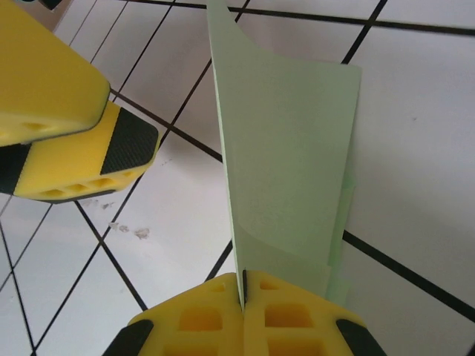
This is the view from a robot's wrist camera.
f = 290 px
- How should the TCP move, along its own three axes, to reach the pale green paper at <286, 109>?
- In the end effector's frame, the offset from the fingertips to the pale green paper at <286, 109> is 0.9 inches right, 1.5 inches up and 3.4 inches forward.
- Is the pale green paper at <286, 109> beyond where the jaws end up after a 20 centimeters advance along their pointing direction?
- No.
